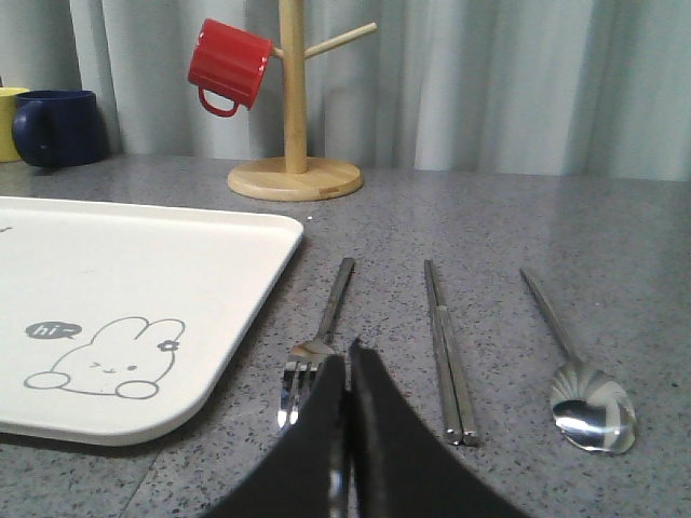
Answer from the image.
If the fork at [308, 355] were slid straight toward the spoon at [594, 412], would it move right or left across the image?
right
Say the slim shiny silver utensil at [457, 409] is blown leftward. Does it drift toward the middle or the edge of the image?
the middle
Swiping the slim shiny silver utensil at [457, 409] away from the gripper: left or right, from the camera's view?
right
Between the spoon at [594, 412] and the fork at [308, 355], which has the smaller pixel column number, counting from the image's left edge: the fork at [308, 355] or the spoon at [594, 412]?
the fork
